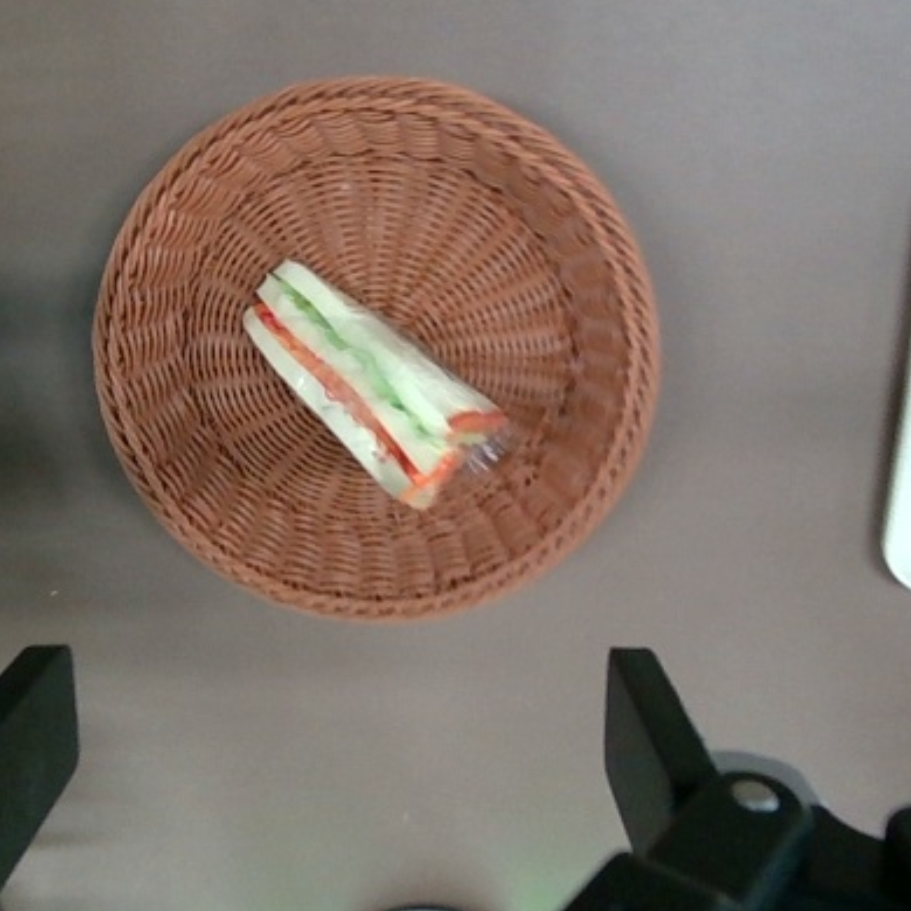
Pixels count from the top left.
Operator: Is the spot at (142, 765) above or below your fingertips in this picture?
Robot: The spot at (142, 765) appears below the fingertips in the picture.
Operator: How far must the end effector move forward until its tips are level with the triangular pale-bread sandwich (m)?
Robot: 0.269 metres more.
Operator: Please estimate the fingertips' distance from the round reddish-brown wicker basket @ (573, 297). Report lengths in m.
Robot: Around 0.359 metres, I'd say.
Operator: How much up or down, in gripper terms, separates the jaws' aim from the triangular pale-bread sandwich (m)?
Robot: Should be 0.001 metres up.
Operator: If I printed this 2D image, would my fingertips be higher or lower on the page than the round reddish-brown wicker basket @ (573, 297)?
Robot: The fingertips are lower in the 2D image.
